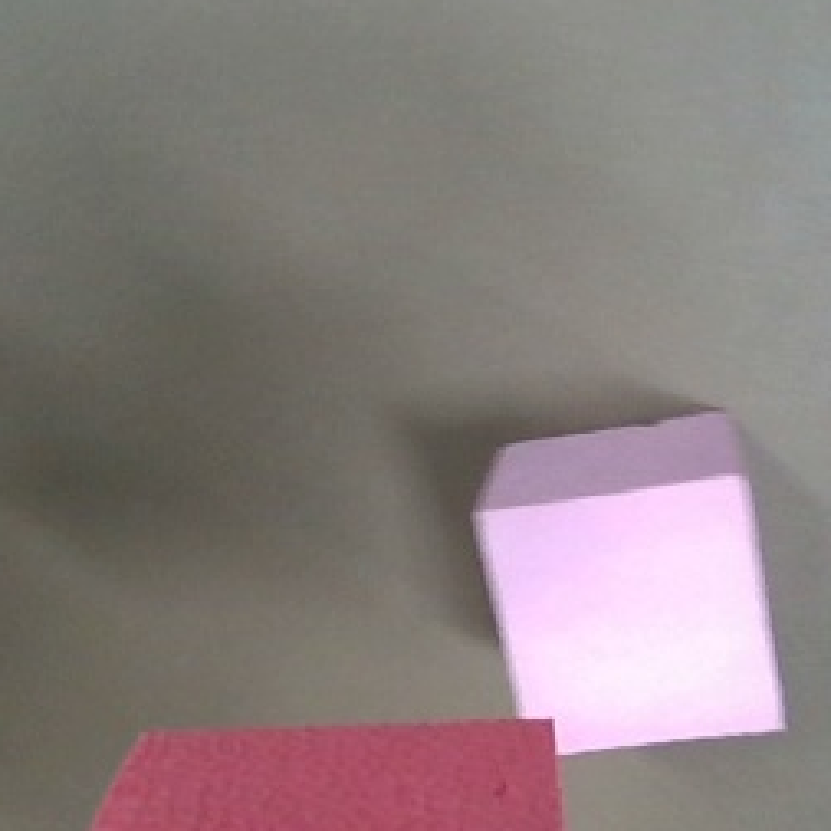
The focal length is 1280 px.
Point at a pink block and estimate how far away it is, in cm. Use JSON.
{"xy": [619, 537], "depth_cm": 28.5}
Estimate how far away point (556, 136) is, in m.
0.32
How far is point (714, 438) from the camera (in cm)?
31.2
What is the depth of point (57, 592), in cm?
37.8
